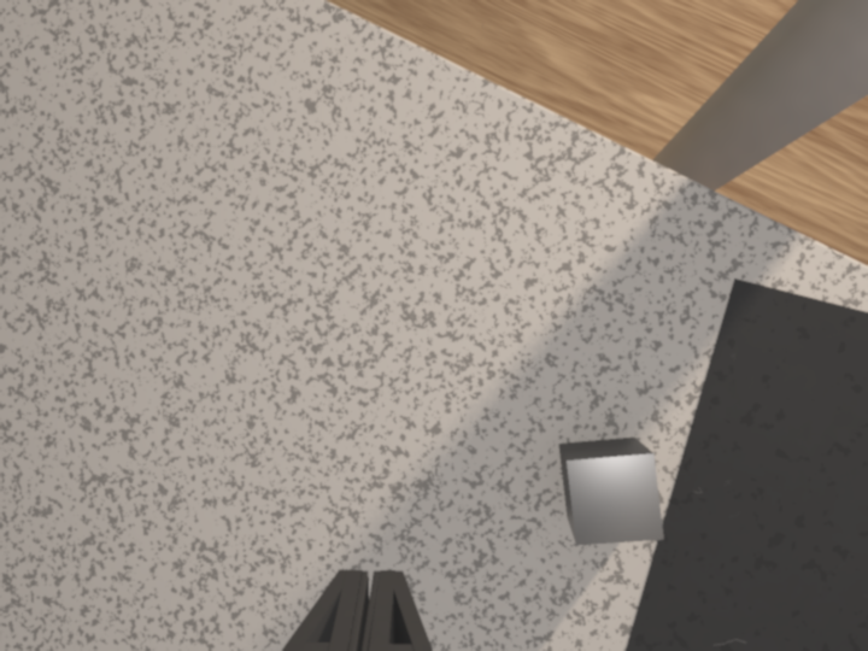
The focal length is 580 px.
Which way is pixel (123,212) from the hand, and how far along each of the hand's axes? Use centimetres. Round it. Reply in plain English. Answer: Approximately 19 centimetres left, 2 centimetres up and 30 centimetres forward.
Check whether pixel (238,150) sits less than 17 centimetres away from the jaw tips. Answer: No.
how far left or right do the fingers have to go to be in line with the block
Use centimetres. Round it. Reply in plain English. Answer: About 10 centimetres right, I think.
